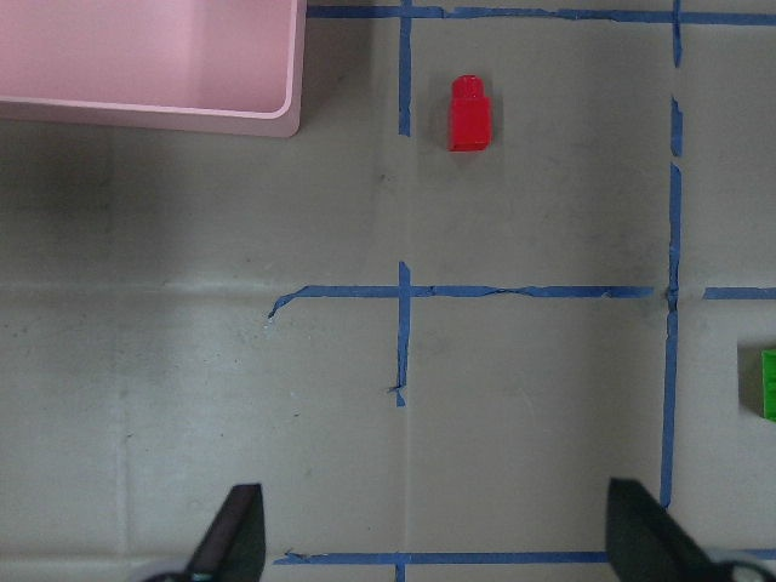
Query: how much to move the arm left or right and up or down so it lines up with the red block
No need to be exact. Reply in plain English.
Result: Needs 2 inches right and 7 inches up to point at the red block.
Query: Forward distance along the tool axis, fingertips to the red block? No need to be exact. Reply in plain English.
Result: About 13 inches, forward only.
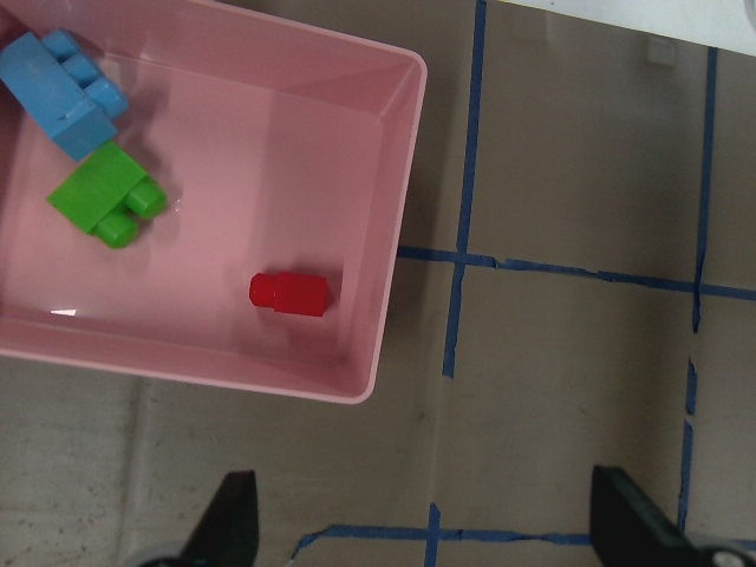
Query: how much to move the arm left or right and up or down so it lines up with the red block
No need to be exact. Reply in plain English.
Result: Needs 3 inches left and 1 inch up to point at the red block.
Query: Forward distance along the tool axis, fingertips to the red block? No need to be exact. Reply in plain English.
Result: About 11 inches, forward only.
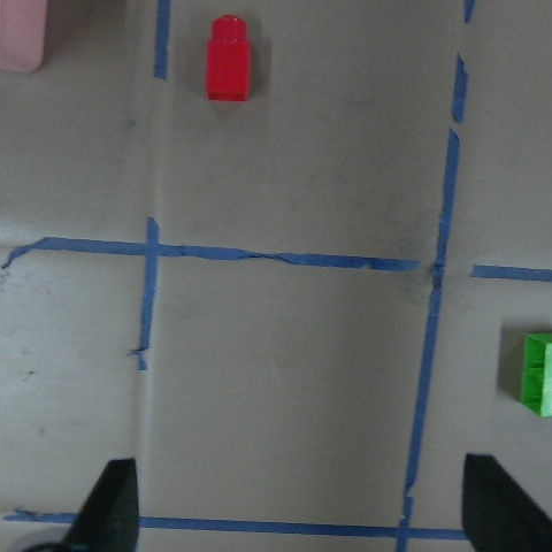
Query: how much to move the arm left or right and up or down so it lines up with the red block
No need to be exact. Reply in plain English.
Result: Needs 1 inch left and 8 inches up to point at the red block.
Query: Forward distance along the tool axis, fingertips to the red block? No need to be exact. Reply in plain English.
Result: About 10 inches, forward only.
